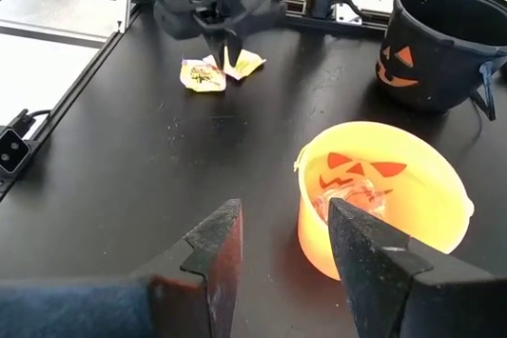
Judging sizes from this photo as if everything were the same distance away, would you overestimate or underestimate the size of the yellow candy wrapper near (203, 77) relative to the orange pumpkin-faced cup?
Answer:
Underestimate
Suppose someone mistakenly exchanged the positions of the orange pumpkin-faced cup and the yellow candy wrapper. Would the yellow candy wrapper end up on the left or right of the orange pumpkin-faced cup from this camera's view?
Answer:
Right
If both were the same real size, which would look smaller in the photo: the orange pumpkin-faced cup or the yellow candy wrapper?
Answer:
The yellow candy wrapper
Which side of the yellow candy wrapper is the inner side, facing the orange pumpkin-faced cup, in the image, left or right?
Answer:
Right
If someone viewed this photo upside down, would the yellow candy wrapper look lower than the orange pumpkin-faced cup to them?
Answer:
Yes
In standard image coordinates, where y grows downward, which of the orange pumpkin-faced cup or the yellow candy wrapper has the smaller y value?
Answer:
The yellow candy wrapper
